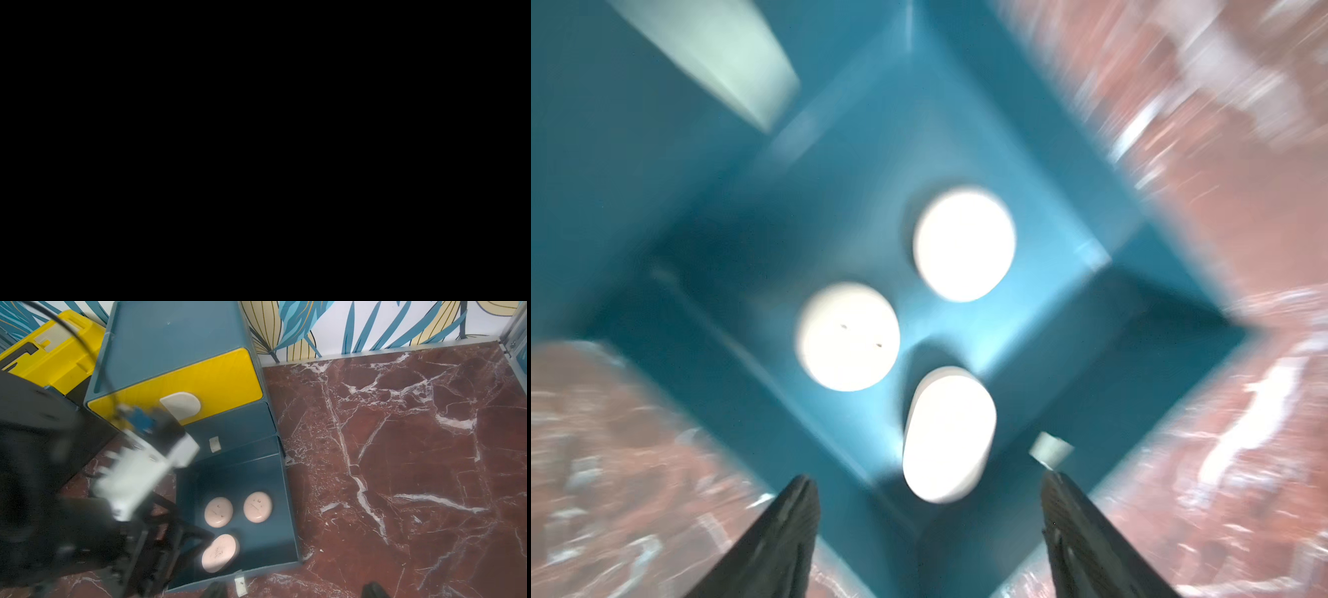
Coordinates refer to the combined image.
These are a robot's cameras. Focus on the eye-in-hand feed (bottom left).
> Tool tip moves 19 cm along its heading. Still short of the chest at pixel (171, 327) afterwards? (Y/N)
Y.
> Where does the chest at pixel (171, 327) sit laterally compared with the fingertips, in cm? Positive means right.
-15.4
